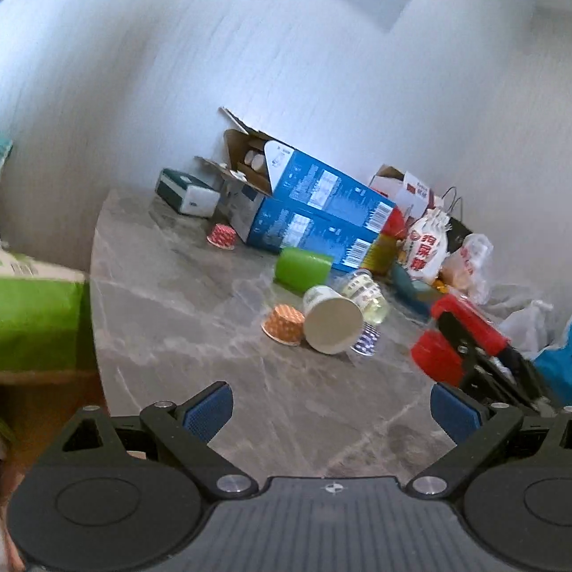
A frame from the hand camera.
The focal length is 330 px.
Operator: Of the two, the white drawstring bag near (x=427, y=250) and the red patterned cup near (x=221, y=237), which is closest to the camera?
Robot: The red patterned cup.
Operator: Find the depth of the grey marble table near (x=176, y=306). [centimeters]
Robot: About 32.6 centimeters.
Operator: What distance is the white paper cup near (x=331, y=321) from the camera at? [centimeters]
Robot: About 37.9 centimeters.
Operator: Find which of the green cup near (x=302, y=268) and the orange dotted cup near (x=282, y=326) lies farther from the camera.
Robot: The green cup.
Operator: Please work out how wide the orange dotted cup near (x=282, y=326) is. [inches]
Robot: About 1.8 inches.
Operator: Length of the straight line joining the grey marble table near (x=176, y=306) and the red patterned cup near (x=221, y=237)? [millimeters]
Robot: About 244 millimeters.
